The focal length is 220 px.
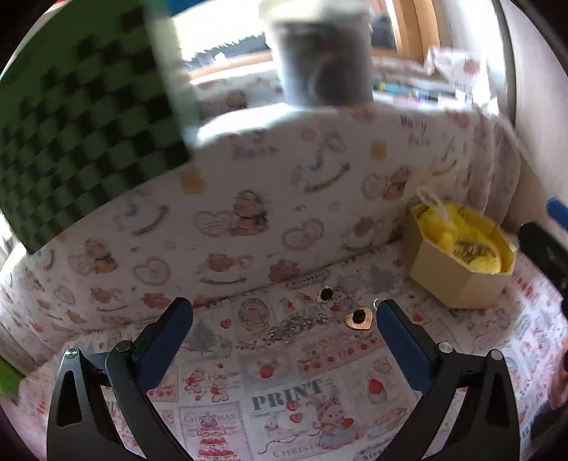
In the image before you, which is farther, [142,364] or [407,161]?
[407,161]

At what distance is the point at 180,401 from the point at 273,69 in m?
0.326

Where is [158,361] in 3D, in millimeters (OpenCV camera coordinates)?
(-49, 50, 66)

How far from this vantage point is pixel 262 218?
0.515 feet

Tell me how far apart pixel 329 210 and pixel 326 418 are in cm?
15.8

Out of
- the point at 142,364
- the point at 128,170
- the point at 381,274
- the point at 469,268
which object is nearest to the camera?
the point at 142,364

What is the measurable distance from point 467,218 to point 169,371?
347 millimetres

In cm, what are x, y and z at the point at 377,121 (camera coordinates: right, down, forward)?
(6.7, -8.2, 12.8)

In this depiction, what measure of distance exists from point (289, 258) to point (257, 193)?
2.81 inches

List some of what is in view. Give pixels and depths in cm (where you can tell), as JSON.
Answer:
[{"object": "silver chain", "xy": [296, 328]}, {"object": "gold octagonal box", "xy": [462, 254], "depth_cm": 15.8}, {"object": "cloth-covered raised ledge", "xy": [249, 199], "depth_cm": 14.5}]

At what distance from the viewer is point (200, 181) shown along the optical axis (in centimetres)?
12.6

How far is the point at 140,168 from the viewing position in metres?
0.090

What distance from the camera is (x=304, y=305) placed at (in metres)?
0.184

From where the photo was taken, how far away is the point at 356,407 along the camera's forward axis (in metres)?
0.109

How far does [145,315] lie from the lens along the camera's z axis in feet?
0.619

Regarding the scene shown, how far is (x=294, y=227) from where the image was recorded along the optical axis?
17.0 centimetres

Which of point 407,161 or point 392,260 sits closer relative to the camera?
point 407,161

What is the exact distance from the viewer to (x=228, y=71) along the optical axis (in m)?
0.181
